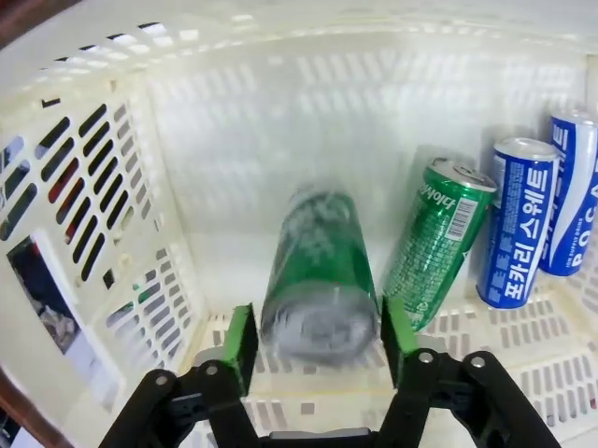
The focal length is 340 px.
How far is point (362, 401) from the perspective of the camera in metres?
0.22

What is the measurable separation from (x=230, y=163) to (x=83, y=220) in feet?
0.39

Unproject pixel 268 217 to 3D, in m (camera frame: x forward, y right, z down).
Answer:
(0.265, -0.026, -0.009)

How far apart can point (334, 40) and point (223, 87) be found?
0.269 feet

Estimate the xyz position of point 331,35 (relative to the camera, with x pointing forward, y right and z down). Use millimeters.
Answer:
(196, 20, -128)

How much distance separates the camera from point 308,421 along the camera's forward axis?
0.21 metres

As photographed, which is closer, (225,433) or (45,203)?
(225,433)

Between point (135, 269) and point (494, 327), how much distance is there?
0.29m

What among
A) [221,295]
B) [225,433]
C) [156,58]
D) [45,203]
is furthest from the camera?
[221,295]

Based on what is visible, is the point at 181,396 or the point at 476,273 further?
the point at 476,273

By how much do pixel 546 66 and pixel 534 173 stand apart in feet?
0.30

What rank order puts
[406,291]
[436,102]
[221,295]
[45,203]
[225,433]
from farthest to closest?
[221,295] → [406,291] → [436,102] → [45,203] → [225,433]

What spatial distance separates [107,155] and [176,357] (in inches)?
6.52

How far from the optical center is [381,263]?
0.916 feet

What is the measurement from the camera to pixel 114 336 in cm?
17.7

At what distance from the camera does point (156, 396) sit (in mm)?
90

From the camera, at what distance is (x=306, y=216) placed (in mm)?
185

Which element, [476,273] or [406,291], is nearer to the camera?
[406,291]

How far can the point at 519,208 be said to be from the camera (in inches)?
7.79

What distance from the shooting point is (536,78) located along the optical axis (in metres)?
0.19

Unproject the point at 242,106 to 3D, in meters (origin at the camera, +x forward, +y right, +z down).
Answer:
(0.224, -0.041, -0.086)

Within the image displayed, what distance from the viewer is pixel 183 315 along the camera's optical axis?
274 millimetres

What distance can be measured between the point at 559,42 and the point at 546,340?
242mm
